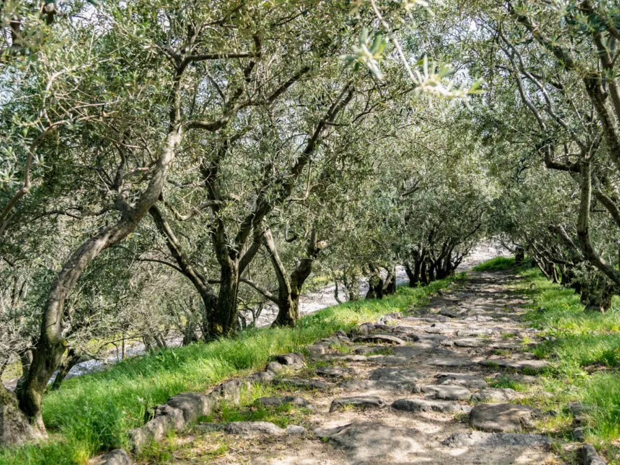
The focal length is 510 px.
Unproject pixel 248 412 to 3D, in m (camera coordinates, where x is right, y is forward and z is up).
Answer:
(-0.77, 6.44, -2.27)

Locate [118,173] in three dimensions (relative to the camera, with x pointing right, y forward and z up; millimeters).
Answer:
(-2975, 7900, 921)

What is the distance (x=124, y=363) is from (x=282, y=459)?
9.05 meters

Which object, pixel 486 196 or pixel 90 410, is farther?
pixel 486 196

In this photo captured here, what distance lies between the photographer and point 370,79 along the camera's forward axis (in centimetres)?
1056

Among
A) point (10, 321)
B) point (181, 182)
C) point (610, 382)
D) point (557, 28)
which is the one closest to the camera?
point (610, 382)

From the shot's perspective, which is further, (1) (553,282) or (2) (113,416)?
(1) (553,282)

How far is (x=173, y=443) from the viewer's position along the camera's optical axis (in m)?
5.35

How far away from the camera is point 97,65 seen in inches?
279

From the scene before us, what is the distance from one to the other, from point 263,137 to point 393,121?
3.17 metres

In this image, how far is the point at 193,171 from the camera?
10.2 metres

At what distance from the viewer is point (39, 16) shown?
554 cm

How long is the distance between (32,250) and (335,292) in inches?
824

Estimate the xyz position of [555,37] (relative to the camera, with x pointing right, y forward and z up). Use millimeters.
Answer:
(3260, 6849, 2594)

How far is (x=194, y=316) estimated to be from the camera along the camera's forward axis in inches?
911

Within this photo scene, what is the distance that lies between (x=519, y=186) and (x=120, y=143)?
629 inches

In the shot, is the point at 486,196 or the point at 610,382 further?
the point at 486,196

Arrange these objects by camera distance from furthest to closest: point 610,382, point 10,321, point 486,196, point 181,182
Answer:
point 486,196
point 10,321
point 181,182
point 610,382

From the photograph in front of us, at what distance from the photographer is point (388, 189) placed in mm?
17771

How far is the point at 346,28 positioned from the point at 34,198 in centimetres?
637

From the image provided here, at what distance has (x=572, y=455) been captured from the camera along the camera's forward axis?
15.6ft

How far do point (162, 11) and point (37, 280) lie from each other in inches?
380

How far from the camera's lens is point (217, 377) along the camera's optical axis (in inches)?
299
